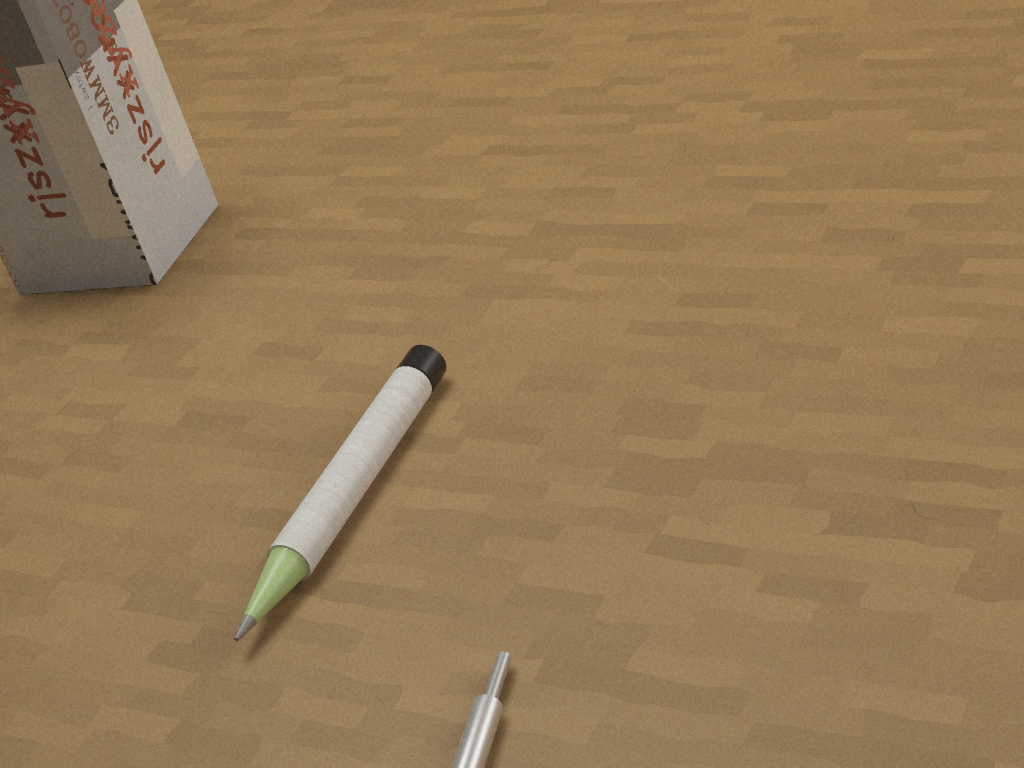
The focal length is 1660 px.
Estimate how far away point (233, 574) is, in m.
0.506
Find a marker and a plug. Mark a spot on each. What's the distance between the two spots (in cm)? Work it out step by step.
Marker: pixel (344, 481), depth ≈ 50.9 cm
Plug: pixel (483, 719), depth ≈ 41.9 cm
Gap across the image ≈ 7.0 cm
Depth gap = 50.9 - 41.9 = 9.0 cm
Straight-line distance = √(gap across the image² + depth gap²) = √(7.0² + 9.0²) = 11.4 cm
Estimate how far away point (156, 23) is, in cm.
94.8
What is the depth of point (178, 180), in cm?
69.5
